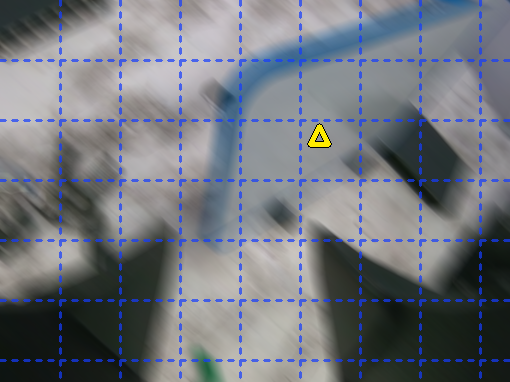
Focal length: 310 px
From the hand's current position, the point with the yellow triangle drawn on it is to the right.
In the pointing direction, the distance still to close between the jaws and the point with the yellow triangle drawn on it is 11.6 cm.
